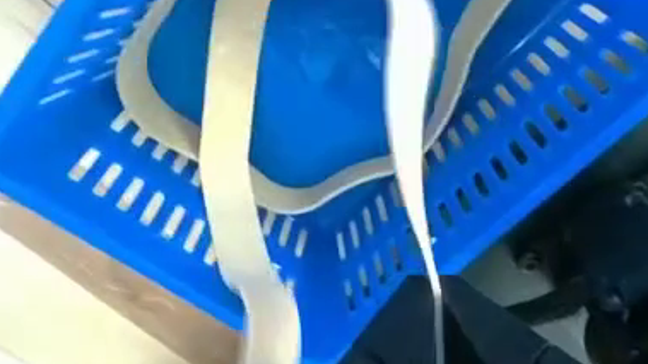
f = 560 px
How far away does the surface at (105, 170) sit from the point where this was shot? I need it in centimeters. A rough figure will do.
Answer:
Approximately 16 cm.
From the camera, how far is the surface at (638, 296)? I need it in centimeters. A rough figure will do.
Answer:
Roughly 13 cm.
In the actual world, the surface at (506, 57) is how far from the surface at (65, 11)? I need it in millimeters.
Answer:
I get 125 mm.
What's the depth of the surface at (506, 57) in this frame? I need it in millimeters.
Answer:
Somewhere near 177 mm.
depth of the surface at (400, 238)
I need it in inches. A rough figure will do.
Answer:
The depth is 7 in.
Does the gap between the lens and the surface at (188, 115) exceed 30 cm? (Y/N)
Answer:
N.
